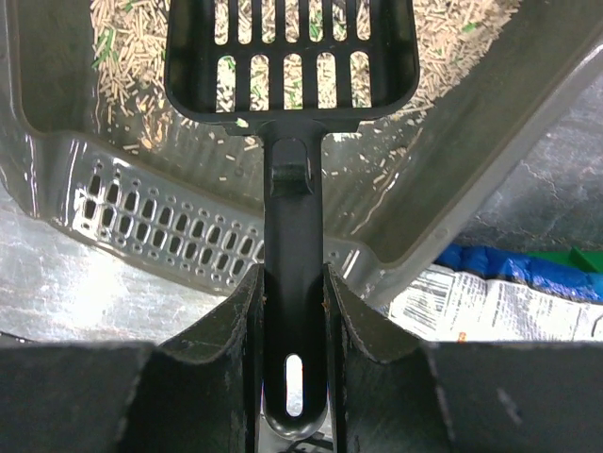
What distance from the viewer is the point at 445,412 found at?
0.116ft

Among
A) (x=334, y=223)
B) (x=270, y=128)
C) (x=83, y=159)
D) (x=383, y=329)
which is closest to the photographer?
(x=383, y=329)

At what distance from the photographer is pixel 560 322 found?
0.245 m

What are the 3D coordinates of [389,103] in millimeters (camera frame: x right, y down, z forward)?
(37, -51, 152)

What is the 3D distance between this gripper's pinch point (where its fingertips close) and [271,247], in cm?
2.1

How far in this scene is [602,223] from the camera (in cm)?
28.9

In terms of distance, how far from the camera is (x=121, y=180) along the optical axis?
0.657 ft

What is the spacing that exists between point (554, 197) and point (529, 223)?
26mm

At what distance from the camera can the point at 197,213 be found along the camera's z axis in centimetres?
21.1

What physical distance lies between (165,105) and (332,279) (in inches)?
7.15

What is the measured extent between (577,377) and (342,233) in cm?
26.1

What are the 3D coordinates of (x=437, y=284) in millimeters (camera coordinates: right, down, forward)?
(98, 41, 262)

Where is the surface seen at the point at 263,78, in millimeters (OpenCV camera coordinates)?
(-23, -92, 229)

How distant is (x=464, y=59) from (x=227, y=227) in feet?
0.573

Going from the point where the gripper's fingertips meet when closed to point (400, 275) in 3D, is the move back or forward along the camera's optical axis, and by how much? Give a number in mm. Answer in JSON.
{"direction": "forward", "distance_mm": 64}

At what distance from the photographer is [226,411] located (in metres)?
0.061

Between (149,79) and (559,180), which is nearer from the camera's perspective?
(149,79)

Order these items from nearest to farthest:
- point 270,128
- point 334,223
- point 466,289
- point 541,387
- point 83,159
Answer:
point 541,387, point 270,128, point 83,159, point 466,289, point 334,223

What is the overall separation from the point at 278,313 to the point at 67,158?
14.4cm

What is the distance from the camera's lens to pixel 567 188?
0.273 m

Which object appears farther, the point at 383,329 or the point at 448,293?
the point at 448,293

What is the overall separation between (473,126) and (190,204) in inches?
6.61

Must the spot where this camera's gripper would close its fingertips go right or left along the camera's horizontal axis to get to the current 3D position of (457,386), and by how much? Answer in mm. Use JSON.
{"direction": "right", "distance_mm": 17}

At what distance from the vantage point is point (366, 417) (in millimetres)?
62

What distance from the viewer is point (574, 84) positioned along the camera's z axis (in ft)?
0.495

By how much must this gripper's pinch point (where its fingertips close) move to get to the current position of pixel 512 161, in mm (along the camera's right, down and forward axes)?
(101, -49, 20)

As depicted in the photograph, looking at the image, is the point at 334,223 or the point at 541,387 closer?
the point at 541,387
